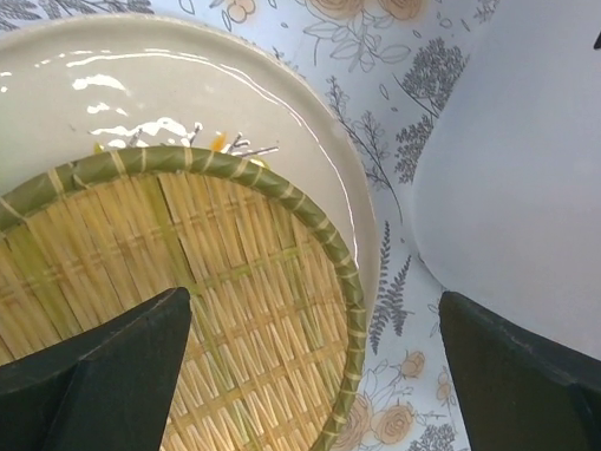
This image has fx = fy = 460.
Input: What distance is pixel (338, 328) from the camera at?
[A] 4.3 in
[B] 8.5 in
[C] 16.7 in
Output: [B] 8.5 in
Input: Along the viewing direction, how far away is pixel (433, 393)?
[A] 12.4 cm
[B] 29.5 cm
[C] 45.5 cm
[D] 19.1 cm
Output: [B] 29.5 cm
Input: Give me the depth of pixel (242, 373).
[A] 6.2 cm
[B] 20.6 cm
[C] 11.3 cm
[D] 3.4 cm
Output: [B] 20.6 cm
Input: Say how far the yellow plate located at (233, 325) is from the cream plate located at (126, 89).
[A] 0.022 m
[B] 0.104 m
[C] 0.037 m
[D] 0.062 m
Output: [B] 0.104 m
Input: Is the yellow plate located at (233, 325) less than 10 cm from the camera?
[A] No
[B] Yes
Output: [A] No
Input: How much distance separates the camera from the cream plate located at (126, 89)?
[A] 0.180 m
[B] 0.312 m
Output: [A] 0.180 m
